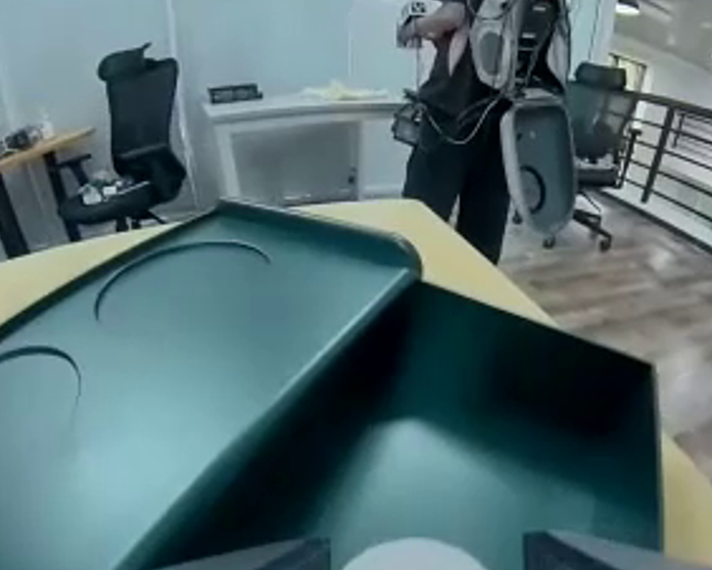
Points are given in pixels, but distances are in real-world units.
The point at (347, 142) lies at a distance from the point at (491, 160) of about 63.9 inches.
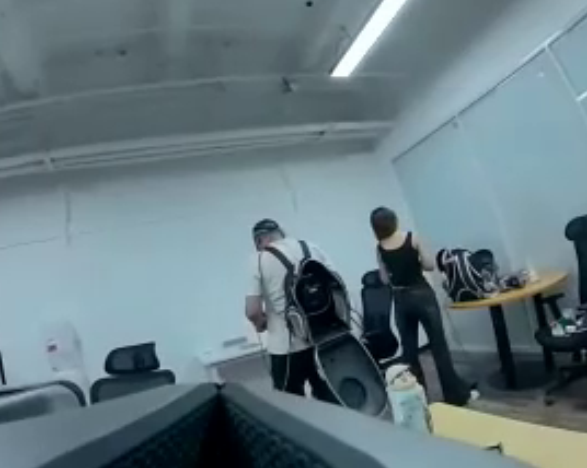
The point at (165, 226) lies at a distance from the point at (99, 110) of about 60.3 inches.
